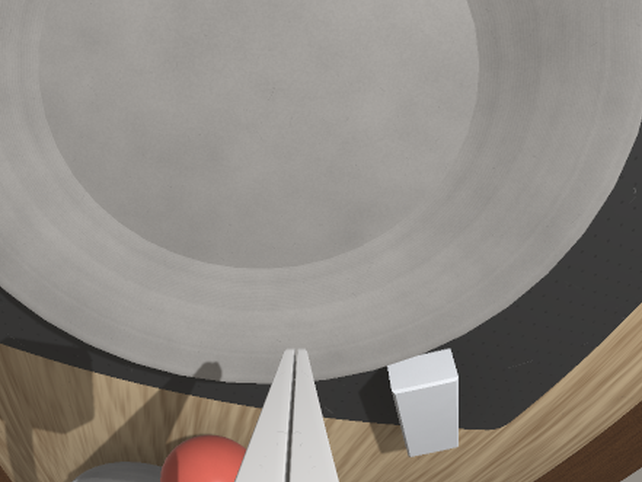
The block seen at (427,401) lies at roughly 23 centimetres from the camera.
Relative to the camera, the ball seen at (200,479) sits at a depth of 24 centimetres.
Of the plate seen at (268,93) and the spot at pixel (86,409), the one in front from the camera's view is the plate seen at (268,93).
